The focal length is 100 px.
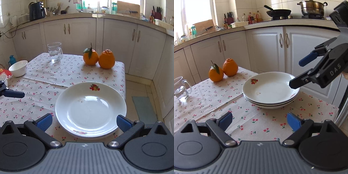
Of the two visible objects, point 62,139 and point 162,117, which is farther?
point 162,117

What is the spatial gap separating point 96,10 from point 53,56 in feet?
4.160

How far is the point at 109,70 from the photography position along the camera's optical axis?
0.465 m

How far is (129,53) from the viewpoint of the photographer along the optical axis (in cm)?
108.1

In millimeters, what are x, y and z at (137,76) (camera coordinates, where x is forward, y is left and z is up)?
(1232, -681, 143)

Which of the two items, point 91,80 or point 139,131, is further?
point 91,80

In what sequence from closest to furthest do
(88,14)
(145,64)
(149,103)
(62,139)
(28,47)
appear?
(62,139) → (88,14) → (149,103) → (145,64) → (28,47)

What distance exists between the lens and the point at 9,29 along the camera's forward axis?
1.185 metres

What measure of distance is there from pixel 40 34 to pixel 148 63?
1.553 metres

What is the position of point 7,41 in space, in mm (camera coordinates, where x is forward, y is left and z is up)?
(1261, 1460, 872)

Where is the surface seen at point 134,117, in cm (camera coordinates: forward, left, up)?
(86.8, -47.3, -29.4)

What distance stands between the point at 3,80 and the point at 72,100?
367 millimetres

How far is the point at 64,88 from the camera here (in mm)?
360

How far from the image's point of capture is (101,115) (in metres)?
0.261

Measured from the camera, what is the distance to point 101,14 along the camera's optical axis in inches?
33.72

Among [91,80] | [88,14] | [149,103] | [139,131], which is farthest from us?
[149,103]

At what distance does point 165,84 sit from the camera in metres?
0.813

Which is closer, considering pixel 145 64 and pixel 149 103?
pixel 149 103

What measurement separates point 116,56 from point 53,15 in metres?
1.177

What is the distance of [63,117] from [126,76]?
1.220m

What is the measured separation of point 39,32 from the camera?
3.958ft

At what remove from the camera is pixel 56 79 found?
1.322 feet

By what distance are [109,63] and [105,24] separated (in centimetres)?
79.0
